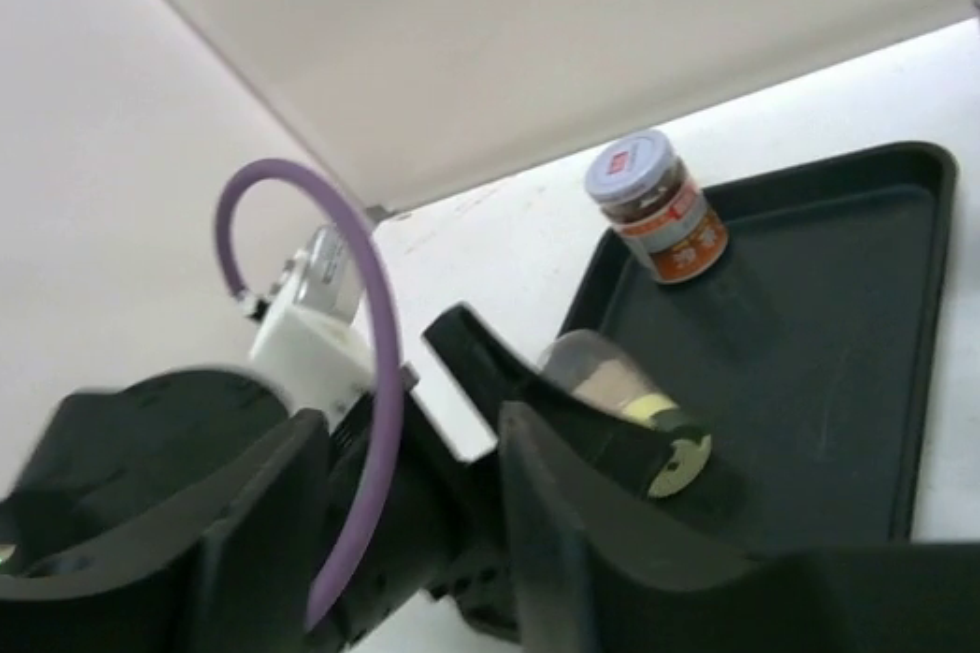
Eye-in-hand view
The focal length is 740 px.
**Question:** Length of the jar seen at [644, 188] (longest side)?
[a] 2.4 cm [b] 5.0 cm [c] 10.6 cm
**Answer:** c

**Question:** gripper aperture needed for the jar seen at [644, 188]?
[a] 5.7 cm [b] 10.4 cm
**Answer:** a

